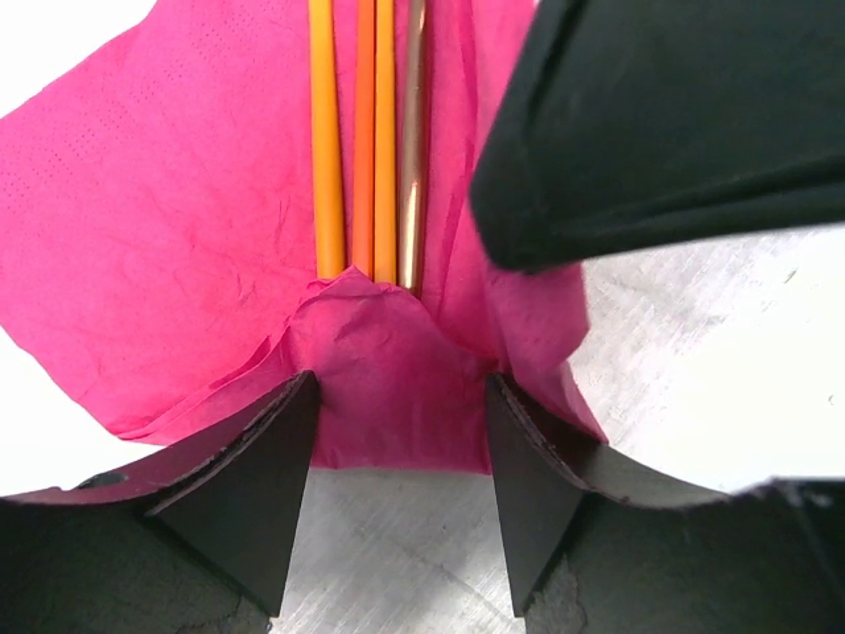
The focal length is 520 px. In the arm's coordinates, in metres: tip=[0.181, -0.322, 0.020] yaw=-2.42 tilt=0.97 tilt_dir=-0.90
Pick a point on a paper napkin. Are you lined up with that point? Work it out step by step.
Paper napkin: at (160, 198)
Where the gripper would land if lowered straight down: (402, 382)
Offset right in the image ≈ -0.072 m
Offset up in the image ≈ 0.053 m
Image right, in the arm's axes = (cos(yaw), sin(yaw)) = (cos(-2.42), sin(-2.42)) = (-0.751, -0.661)
Image up, in the arm's axes = (-sin(yaw), cos(yaw)) = (0.661, -0.751)
Move = offset right * image right + offset up * image up = -0.072 * (-0.751, -0.661) + 0.053 * (0.661, -0.751) = (0.089, 0.008) m
Target = tip + move = (0.181, -0.322) + (0.089, 0.008) = (0.270, -0.314) m
Distance to move = sqrt(0.089^2 + 0.008^2) = 0.089 m
Lined up (within 0.02 m)? 0.089 >= 0.02, so no
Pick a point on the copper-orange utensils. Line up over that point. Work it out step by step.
Copper-orange utensils: at (363, 147)
Where the gripper would land if lowered straight down: (402, 382)
Offset right in the image ≈ -0.013 m
Offset up in the image ≈ 0.069 m
Image right, in the arm's axes = (cos(yaw), sin(yaw)) = (cos(-2.42), sin(-2.42)) = (-0.751, -0.661)
Image up, in the arm's axes = (-sin(yaw), cos(yaw)) = (0.661, -0.751)
Move = offset right * image right + offset up * image up = -0.013 * (-0.751, -0.661) + 0.069 * (0.661, -0.751) = (0.055, -0.043) m
Target = tip + move = (0.181, -0.322) + (0.055, -0.043) = (0.236, -0.365) m
Distance to move = sqrt(0.055^2 + (-0.043)^2) = 0.070 m
Lined up before moving (within 0.02 m)? 0.070 >= 0.02, so no
